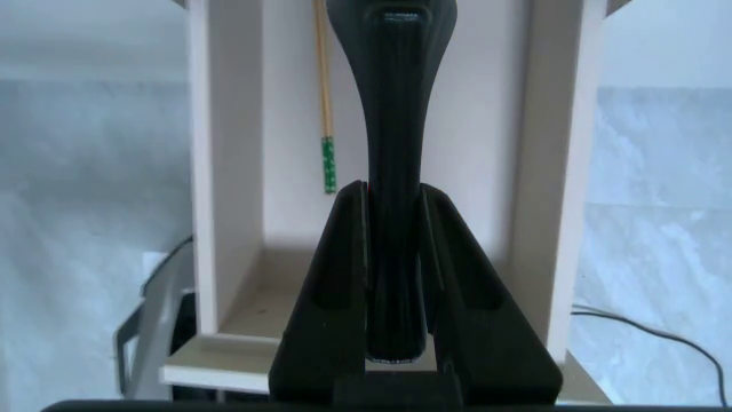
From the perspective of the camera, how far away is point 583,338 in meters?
0.876

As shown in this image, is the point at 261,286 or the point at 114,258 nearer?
the point at 261,286

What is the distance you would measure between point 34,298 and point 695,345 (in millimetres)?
1660

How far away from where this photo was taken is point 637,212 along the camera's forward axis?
2.585 ft

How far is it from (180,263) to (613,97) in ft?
2.811

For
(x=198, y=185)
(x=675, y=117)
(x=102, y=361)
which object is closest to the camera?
(x=198, y=185)

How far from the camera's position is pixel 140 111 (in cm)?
82.3

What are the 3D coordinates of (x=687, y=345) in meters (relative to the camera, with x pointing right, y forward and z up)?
(0.741, 0.850, -0.322)

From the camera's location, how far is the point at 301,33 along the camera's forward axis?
1.516 feet

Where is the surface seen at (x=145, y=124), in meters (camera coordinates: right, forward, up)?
(-0.486, 0.828, 0.179)

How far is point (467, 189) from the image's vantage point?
0.469m

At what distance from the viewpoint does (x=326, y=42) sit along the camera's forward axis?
462 millimetres

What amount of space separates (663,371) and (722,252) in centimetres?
30.6

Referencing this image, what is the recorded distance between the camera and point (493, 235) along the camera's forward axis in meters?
0.473

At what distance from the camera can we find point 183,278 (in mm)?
663

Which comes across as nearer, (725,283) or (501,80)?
(501,80)

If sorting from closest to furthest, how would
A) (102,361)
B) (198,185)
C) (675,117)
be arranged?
(198,185) → (675,117) → (102,361)

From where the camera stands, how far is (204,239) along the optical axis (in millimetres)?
377

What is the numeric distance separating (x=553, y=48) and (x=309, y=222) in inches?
13.45

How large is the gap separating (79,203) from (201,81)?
2.563 ft

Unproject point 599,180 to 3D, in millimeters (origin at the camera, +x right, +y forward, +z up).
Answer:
(486, 768, 51)

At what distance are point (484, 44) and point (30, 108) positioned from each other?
1.006 meters
